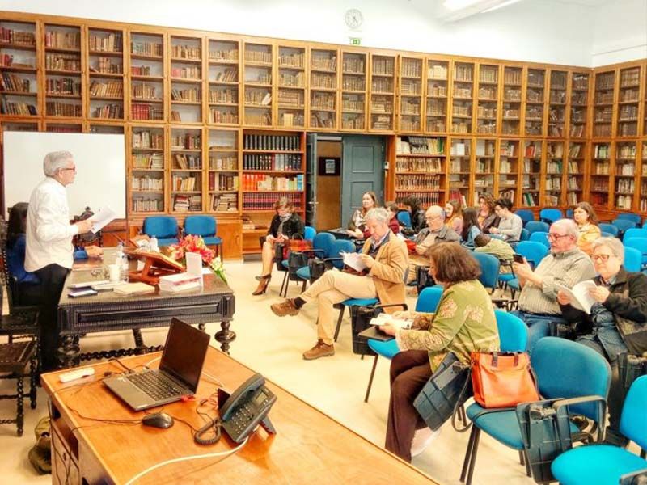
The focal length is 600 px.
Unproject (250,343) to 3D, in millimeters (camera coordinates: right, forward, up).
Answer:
(-719, 5867, -989)

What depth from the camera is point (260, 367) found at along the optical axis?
5195 millimetres

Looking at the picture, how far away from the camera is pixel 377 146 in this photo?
11.5 metres

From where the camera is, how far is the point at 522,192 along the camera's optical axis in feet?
40.8

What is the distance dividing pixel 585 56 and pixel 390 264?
10139mm

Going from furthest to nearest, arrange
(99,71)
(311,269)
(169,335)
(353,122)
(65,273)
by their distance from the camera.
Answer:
(353,122), (99,71), (311,269), (65,273), (169,335)

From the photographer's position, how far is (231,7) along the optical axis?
1002cm

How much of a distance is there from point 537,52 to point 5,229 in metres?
10.5

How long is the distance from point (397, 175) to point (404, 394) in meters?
8.58

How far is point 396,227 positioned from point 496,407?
18.6 ft

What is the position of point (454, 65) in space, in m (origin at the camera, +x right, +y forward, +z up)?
(2.54, 11.60, 3.43)

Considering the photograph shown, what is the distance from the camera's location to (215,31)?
993 cm

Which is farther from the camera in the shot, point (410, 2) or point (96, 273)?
point (410, 2)

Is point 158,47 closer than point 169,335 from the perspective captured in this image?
No

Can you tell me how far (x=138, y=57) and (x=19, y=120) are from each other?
6.68 feet

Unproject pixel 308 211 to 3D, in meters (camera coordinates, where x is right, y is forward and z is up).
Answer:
(-0.27, 10.87, 0.57)

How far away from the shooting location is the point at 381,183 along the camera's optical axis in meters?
11.6

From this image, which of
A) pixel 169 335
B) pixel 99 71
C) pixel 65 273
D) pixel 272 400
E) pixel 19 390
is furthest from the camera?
pixel 99 71

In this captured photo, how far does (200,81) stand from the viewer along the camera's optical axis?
986 cm

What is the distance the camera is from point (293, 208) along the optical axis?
27.8 ft

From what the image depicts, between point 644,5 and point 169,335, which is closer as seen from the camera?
point 169,335

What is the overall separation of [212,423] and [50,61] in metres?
8.51

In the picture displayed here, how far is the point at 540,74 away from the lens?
1241 cm
